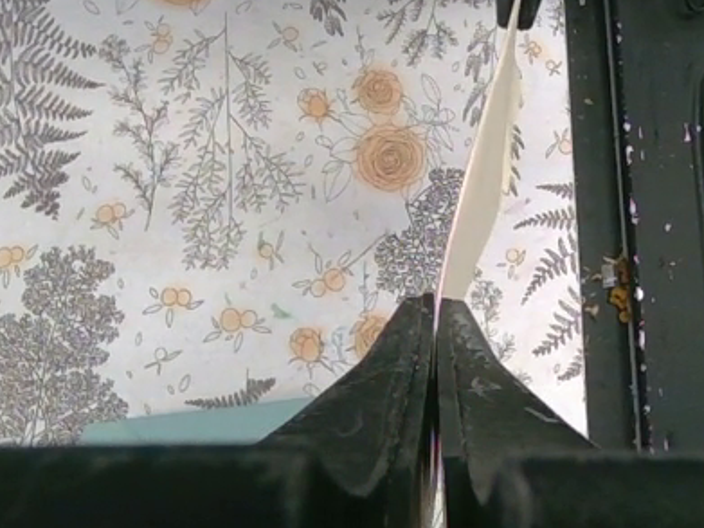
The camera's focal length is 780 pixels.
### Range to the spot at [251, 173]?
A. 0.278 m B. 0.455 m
B

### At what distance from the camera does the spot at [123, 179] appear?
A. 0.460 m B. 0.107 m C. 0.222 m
A

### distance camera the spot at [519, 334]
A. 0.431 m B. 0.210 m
A

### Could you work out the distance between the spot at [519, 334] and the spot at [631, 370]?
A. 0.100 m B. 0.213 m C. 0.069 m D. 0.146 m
C

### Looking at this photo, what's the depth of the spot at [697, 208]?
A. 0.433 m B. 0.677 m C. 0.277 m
A

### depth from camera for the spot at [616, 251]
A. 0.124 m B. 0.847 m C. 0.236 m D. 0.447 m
D

